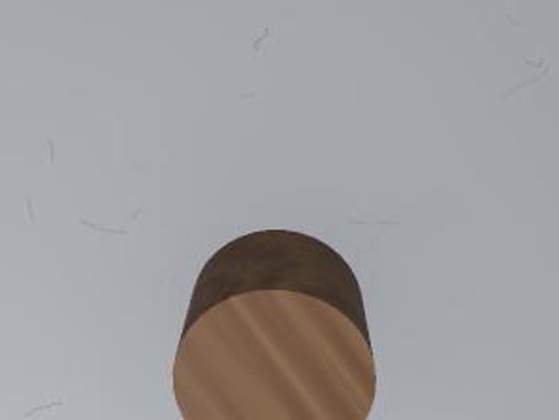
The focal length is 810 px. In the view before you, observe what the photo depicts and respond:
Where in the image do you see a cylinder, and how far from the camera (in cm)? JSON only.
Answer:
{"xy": [275, 353], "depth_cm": 15.8}

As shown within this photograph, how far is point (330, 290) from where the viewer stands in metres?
0.161

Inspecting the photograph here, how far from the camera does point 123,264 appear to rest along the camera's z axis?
0.186m

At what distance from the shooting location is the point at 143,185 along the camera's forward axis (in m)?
0.180

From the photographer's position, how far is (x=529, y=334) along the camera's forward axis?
19.1 cm
